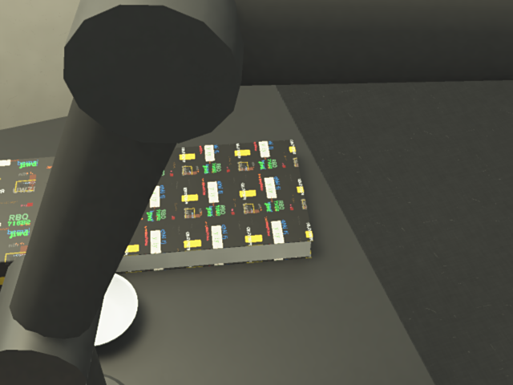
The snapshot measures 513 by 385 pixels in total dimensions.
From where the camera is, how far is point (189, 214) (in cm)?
77.5

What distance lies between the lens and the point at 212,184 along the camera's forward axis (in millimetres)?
804

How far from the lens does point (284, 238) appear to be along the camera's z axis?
75.4 cm

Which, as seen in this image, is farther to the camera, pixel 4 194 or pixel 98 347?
pixel 4 194

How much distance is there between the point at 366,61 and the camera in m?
0.334

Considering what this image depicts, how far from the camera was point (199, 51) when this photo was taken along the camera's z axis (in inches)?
11.07

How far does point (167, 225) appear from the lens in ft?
2.508

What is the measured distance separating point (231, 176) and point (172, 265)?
0.401 feet

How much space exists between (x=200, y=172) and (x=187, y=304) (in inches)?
6.17

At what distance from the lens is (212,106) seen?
0.301m

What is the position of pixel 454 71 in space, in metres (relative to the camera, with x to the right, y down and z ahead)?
(0.097, -0.059, 0.360)

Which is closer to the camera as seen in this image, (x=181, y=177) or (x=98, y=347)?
(x=98, y=347)

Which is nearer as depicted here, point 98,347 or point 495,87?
point 98,347

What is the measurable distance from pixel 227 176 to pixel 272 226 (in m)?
0.086

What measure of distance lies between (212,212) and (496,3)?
1.540 ft

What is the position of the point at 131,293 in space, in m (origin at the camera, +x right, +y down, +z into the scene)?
(-0.122, 0.099, 0.716)

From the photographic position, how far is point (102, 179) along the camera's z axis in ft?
1.160
